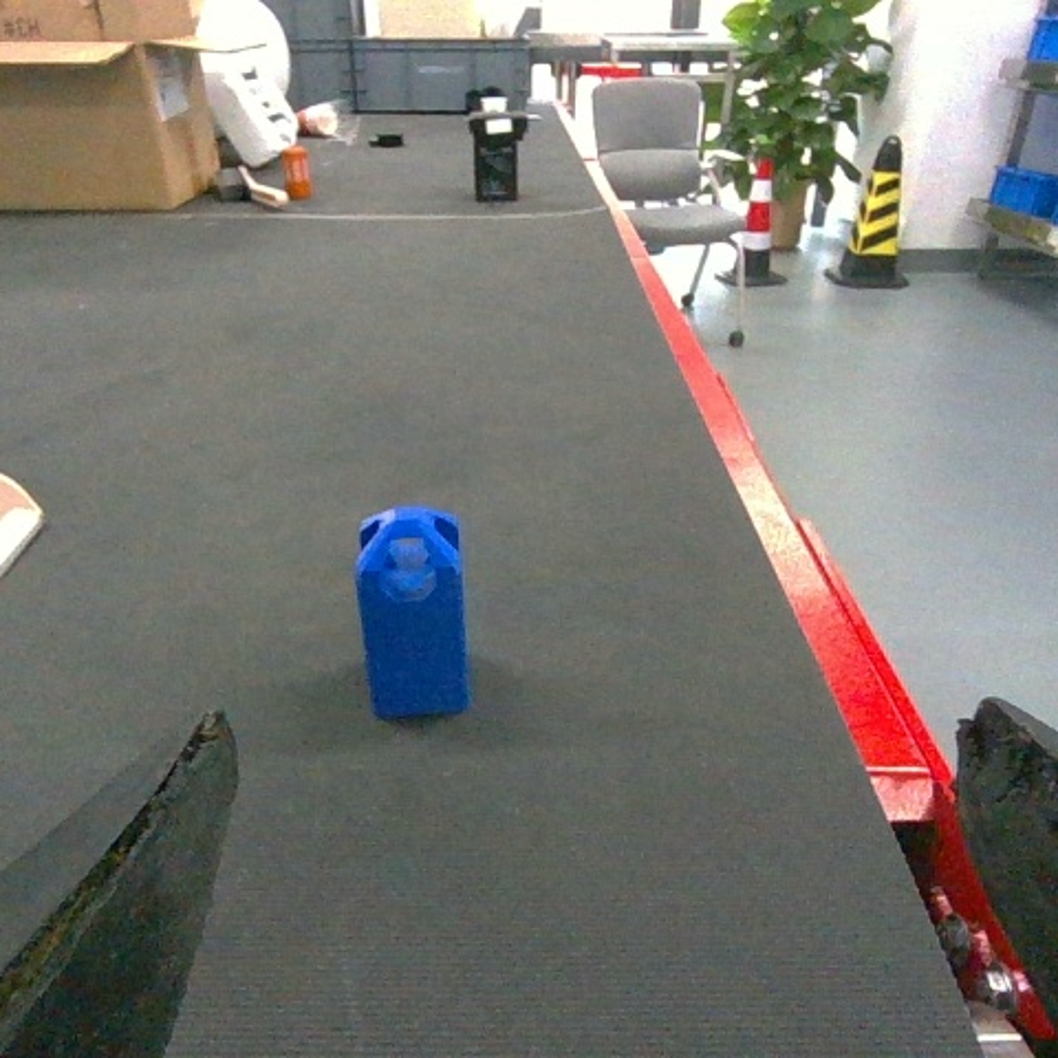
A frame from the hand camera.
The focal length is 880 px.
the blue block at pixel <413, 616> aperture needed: 4.5cm
